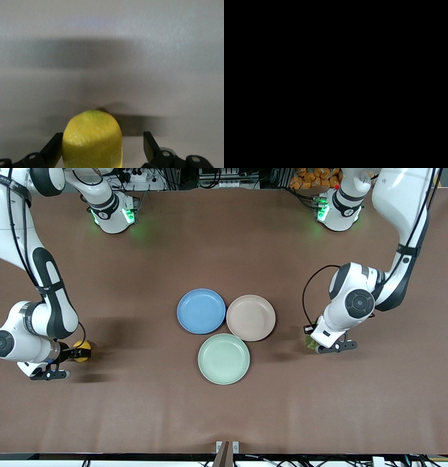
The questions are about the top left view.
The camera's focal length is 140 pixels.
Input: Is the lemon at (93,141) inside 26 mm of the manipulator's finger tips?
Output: no
